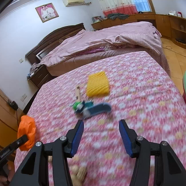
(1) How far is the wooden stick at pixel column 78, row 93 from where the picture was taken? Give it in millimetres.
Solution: Estimated at 238 mm.
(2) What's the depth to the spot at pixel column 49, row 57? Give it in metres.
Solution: I'd say 1.580 m.
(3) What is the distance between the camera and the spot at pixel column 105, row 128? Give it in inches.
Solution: Its depth is about 5.8 in.
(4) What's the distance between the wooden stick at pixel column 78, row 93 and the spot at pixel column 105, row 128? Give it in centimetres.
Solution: It comes to 12.7 cm.
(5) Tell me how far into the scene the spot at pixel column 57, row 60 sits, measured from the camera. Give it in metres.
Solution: I'd estimate 1.277 m.
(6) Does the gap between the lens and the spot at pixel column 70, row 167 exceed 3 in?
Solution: Yes.
